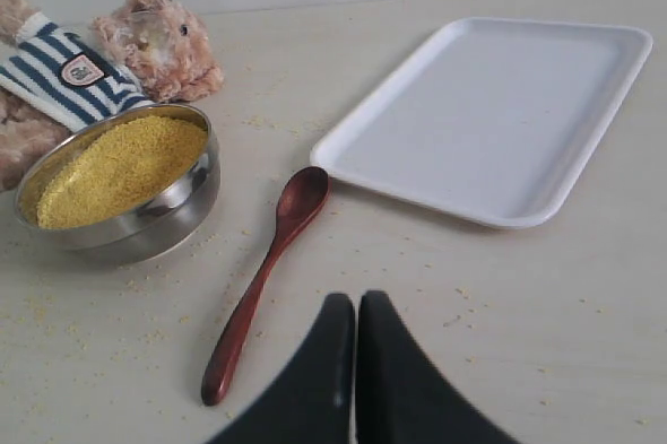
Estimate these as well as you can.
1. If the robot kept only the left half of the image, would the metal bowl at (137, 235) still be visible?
Yes
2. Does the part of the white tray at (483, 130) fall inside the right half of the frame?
Yes
